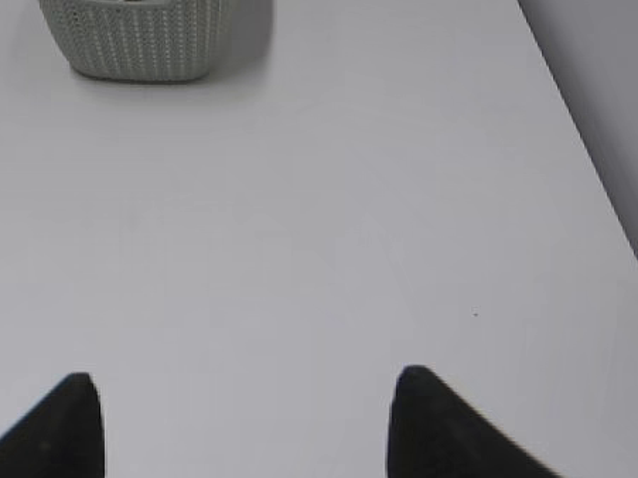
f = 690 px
In the wrist cam, what up/down offset separates the end effector's pointing axis from the basket at 130,23? A rough figure will do. Write numbers in words.
Answer:
thirty-six millimetres up
Sideways adjustment for the basket at 130,23? A rough figure will do. Write numbers in words.
Answer:
seventy-four millimetres left
Along the direction of approach, how far does the basket at 130,23 lie ahead of the tips? A rough figure will do. Write numbers in words.
Answer:
four hundred eleven millimetres
